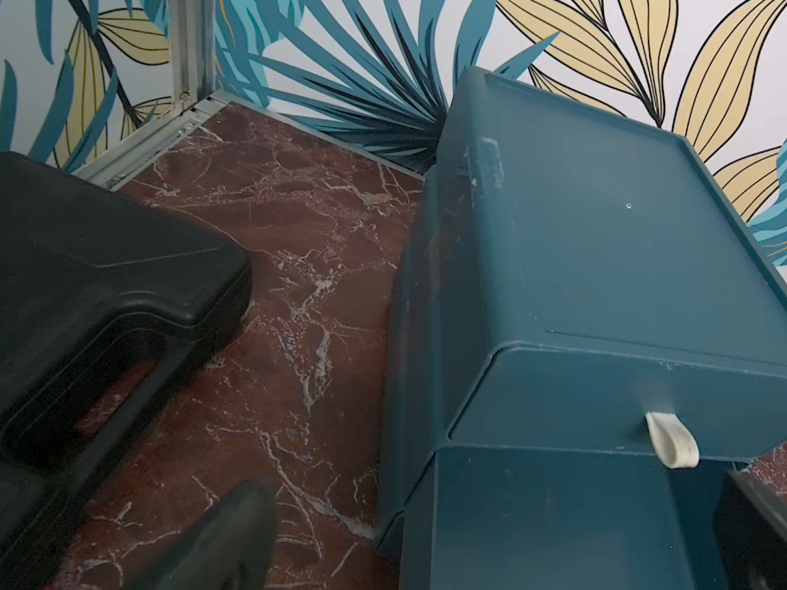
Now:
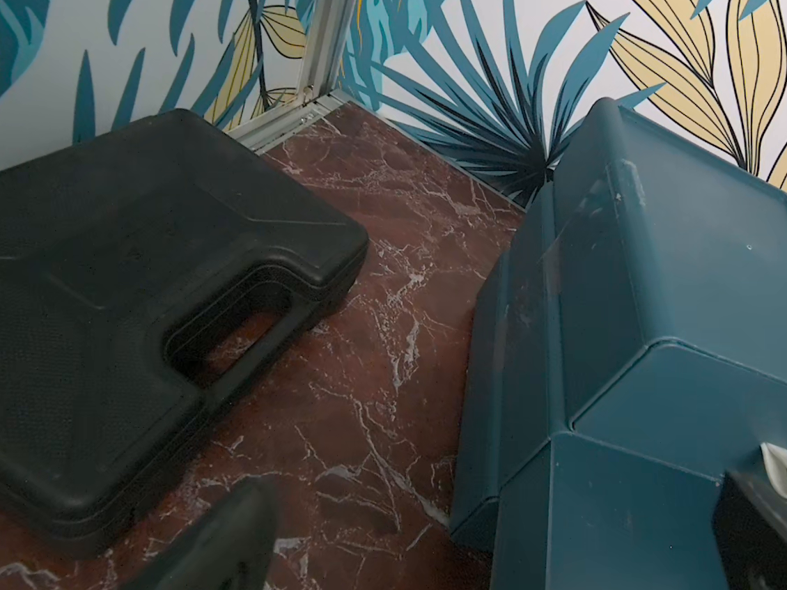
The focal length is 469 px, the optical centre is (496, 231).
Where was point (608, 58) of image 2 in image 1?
[496, 14]
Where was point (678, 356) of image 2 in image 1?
[528, 356]
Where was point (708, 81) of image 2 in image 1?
[601, 24]
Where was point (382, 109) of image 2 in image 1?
[272, 103]
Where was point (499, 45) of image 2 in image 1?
[381, 16]
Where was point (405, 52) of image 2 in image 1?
[283, 38]
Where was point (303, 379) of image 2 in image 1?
[198, 423]
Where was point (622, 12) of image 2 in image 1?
out of view
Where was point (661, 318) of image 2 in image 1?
[504, 321]
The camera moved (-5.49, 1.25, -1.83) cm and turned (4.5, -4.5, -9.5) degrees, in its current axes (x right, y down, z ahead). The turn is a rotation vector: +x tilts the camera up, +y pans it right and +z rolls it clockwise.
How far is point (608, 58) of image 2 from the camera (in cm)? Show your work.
Same point in image 1: (496, 14)
Lens distortion: small, but non-square pixels can throw off triangulation
Depth by eye ≈ 53.3 cm
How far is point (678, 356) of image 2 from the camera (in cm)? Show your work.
Same point in image 1: (528, 356)
Lens distortion: small, but non-square pixels can throw off triangulation
Depth by eye ≈ 17.9 cm
